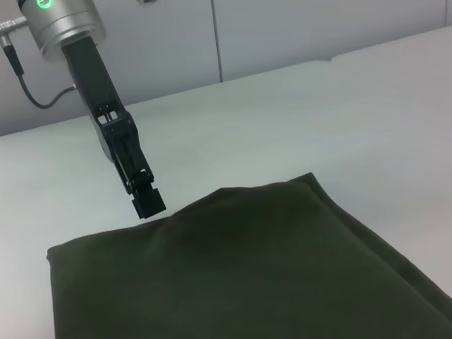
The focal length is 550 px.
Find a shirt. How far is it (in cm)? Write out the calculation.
Position in the image: (256, 284)
Edge pixels: (51, 274), (423, 274)
Size in the image = 423 − 51 = 372 px
True size ≈ 26.8 cm
Depth = focal length × true size ÷ size in the image = 550 × 26.8 ÷ 372 = 39.6 cm
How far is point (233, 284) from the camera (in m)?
0.380
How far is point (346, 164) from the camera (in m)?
0.521
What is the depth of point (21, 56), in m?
0.757
